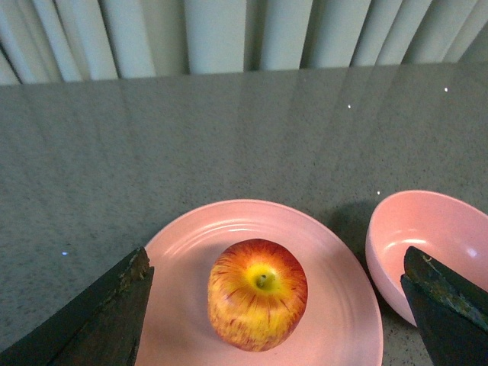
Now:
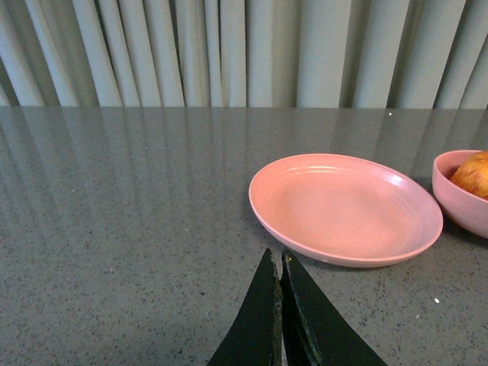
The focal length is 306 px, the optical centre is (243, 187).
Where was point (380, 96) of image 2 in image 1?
[293, 54]
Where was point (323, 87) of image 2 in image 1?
[221, 47]
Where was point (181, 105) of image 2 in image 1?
[13, 82]
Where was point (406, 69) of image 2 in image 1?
[322, 17]
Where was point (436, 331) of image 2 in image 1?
out of view
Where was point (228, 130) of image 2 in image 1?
[91, 137]
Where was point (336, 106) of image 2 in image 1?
[240, 69]
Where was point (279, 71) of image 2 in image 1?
[157, 24]
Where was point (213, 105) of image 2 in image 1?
[67, 79]
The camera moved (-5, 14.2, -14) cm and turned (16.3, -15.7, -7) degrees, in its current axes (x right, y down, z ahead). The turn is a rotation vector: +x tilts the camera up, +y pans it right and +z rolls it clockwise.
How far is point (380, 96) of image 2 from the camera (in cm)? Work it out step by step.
Same point in image 1: (293, 54)
Lens distortion: small
With the camera's turn undone = (293, 54) rotated by (-16.3, 15.7, 7) degrees = (389, 154)
Disparity in y = 154 - 96 = 58 px
Pixels from centre = 154 - 187 = -33 px
Depth = (focal length × move down - pixels from centre × move ahead) / disparity = (306 × 14.2 - (-33) × (-14)) / 58 = (4345.2 - 462) / 58 = 3883.2 / 58 = 67.0 cm
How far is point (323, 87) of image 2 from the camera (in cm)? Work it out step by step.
Same point in image 1: (221, 47)
Lens distortion: small
With the camera's turn undone = (221, 47) rotated by (-16.3, 15.7, 7) degrees = (316, 144)
Disparity in y = 144 - 87 = 57 px
Pixels from centre = 144 - 187 = -43 px
Depth = (focal length × move down - pixels from centre × move ahead) / disparity = (306 × 14.2 - (-43) × (-14)) / 57 = (4345.2 - 602) / 57 = 3743.2 / 57 = 65.7 cm
